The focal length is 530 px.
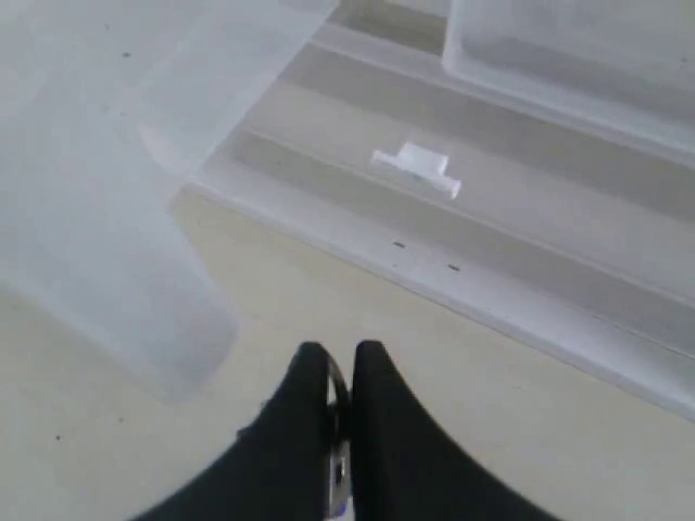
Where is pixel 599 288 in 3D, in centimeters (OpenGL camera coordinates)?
(12.5, -2.4, -26.6)

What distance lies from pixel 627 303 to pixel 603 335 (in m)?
0.02

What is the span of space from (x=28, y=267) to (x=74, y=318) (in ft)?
0.15

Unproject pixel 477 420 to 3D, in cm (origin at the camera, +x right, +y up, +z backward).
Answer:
(5.7, -7.9, -23.3)

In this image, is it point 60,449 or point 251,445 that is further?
point 60,449

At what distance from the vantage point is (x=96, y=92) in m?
0.36

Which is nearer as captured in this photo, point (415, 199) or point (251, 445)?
point (251, 445)

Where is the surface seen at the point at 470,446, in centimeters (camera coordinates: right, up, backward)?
(5.2, -8.7, -22.6)

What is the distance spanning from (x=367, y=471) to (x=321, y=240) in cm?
22.3

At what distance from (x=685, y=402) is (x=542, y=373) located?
2.37 inches

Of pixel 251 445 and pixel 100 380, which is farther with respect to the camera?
pixel 100 380

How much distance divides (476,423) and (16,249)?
250mm

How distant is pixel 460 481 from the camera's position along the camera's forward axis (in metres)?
0.07

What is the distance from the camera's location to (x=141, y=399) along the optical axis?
0.783 feet

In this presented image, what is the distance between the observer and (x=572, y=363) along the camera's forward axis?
0.25 m

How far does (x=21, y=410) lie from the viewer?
23.6 centimetres

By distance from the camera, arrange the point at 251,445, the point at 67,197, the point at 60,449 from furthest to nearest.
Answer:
the point at 67,197
the point at 60,449
the point at 251,445

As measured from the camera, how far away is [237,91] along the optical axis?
14.23 inches

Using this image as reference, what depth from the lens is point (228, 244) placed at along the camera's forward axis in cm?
29.0

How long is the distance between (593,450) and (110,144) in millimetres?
310

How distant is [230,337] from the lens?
0.842 ft

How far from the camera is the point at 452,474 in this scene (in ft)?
0.23

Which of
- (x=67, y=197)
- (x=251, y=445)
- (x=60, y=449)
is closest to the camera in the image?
(x=251, y=445)
